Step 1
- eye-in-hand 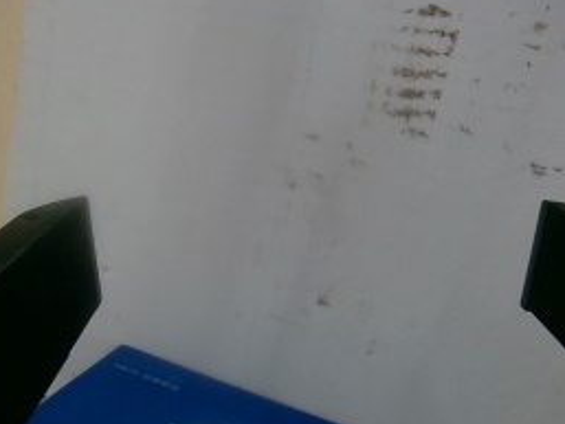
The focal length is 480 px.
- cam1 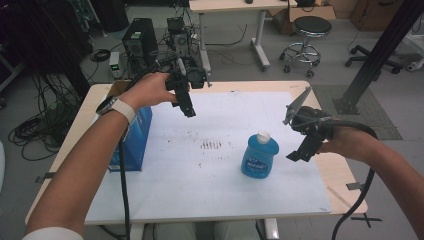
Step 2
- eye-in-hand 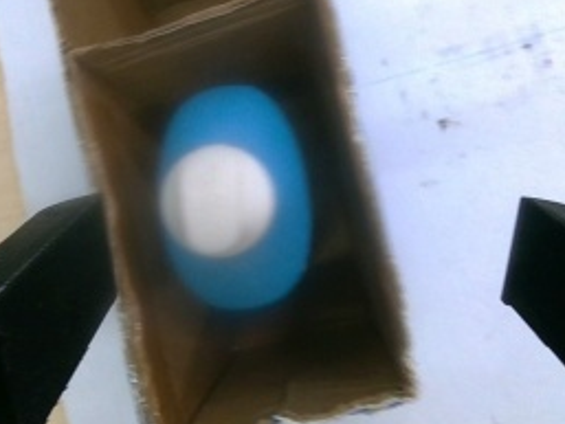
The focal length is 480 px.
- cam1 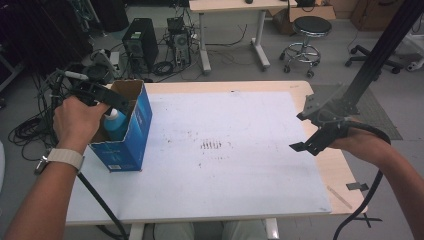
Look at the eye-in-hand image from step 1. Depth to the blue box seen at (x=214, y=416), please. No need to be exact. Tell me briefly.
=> 290 mm, roughly.
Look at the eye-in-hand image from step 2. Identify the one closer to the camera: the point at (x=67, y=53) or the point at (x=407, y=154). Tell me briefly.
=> Should be the point at (x=67, y=53).
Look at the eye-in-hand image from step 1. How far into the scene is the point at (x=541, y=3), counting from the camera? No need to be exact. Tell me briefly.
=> Roughly 250 mm from the viewpoint.
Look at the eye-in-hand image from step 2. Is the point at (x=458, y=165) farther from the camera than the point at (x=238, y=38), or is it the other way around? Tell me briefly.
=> The point at (x=458, y=165) is deeper.
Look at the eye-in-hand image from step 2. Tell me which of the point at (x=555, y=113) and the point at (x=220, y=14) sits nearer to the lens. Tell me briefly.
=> Going with the point at (x=220, y=14).
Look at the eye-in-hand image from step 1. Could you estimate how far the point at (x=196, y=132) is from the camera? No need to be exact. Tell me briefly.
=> 303 mm.
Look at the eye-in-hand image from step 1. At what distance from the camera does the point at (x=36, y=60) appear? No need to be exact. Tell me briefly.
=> I'd estimate 319 mm.
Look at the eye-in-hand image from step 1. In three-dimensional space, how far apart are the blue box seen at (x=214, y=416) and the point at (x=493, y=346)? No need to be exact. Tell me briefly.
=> I'd say 171 mm.
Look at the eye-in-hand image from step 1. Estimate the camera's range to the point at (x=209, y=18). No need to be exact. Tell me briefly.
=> It's about 288 mm away.
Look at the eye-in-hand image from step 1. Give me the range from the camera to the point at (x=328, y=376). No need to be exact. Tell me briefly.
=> Maybe 311 mm.
